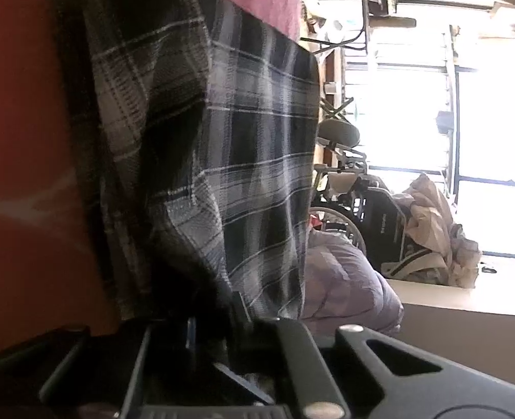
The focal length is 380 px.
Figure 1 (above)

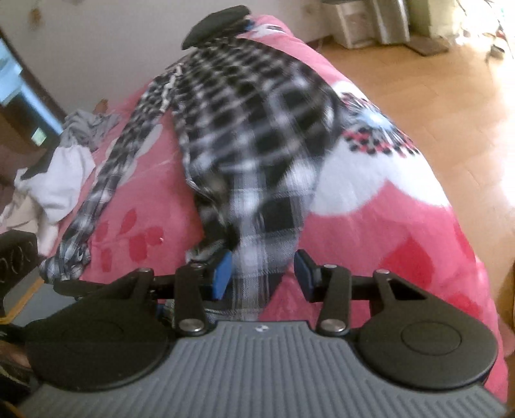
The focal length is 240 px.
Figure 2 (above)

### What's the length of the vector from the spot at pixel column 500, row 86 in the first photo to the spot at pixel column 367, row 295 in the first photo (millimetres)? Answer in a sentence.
The estimated distance from the spot at pixel column 367, row 295 in the first photo to the spot at pixel column 500, row 86 in the first photo is 2614mm.

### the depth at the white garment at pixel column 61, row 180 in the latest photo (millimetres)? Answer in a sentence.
Seen from the camera, the white garment at pixel column 61, row 180 in the latest photo lies at a depth of 478mm.

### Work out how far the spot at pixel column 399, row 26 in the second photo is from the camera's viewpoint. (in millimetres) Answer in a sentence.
The distance from the camera to the spot at pixel column 399, row 26 in the second photo is 1049mm.

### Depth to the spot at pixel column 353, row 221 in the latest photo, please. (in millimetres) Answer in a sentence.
Looking through the camera, the spot at pixel column 353, row 221 in the latest photo is about 210mm away.

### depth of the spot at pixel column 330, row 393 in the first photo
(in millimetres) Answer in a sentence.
In camera coordinates, the spot at pixel column 330, row 393 in the first photo has a depth of 67mm.

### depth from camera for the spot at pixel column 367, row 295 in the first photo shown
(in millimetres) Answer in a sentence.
The range from the camera to the spot at pixel column 367, row 295 in the first photo shown is 862mm.

